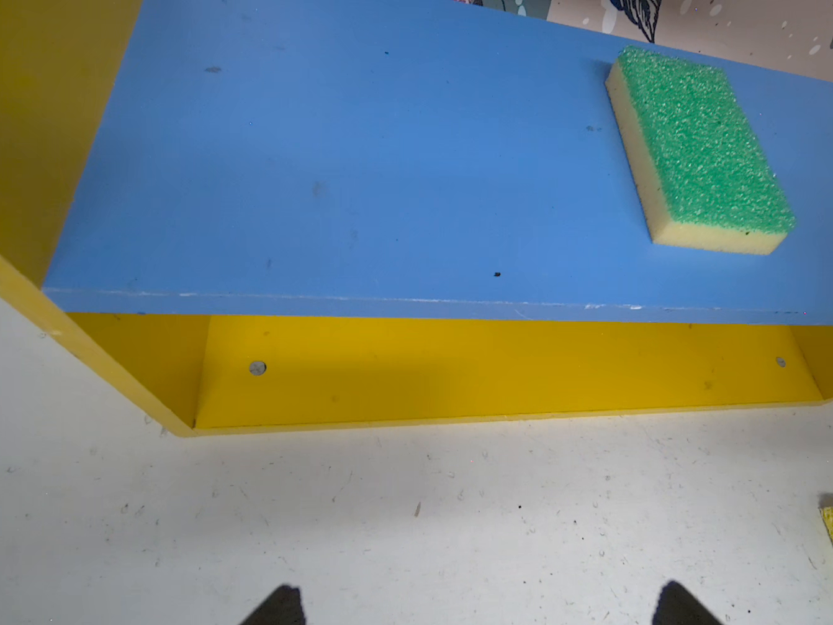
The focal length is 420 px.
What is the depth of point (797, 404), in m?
0.369
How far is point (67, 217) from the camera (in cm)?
14.0
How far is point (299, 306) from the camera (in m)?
0.151
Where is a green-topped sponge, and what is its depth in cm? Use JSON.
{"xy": [712, 199], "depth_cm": 19.4}
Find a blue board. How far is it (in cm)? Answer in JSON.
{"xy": [364, 158], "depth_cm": 18.1}
